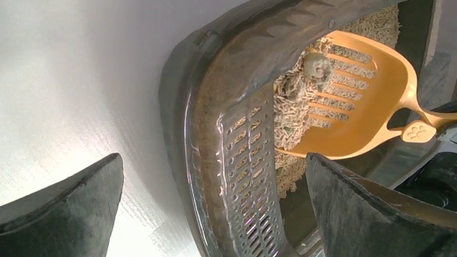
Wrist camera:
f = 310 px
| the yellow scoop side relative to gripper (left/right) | right |
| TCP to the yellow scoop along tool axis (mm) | 76 |
